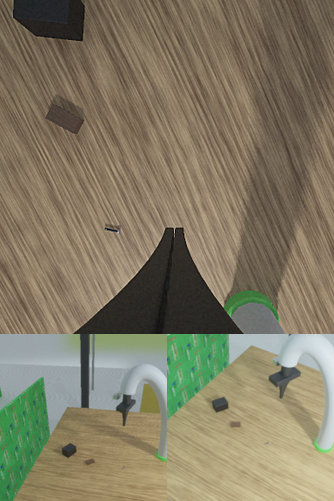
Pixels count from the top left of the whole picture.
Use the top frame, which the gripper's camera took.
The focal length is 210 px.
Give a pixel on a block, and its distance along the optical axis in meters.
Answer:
(64,119), 0.334 meters

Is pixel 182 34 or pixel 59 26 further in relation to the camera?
pixel 182 34

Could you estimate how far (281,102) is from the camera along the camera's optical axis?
1.080ft

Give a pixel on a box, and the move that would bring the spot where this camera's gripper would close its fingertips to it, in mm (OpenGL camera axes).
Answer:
[51,17], offset (-155, 242, -143)

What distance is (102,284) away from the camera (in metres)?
0.36

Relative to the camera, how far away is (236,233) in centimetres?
34.6

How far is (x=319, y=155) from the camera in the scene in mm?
331

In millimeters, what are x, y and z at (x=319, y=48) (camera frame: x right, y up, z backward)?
(240, 186, -321)

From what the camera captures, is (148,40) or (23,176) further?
(23,176)

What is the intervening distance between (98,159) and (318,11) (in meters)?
0.41

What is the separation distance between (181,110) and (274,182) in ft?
0.62

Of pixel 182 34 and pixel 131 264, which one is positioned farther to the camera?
pixel 131 264

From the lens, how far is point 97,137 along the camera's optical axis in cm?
34.7

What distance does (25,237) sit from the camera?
1.193ft

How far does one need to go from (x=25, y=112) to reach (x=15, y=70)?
64mm

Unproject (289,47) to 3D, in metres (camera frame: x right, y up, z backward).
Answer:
(0.191, 0.187, -0.323)

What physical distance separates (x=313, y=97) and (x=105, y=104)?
1.079ft

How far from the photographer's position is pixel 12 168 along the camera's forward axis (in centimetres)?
35.7

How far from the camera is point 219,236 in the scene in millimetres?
348
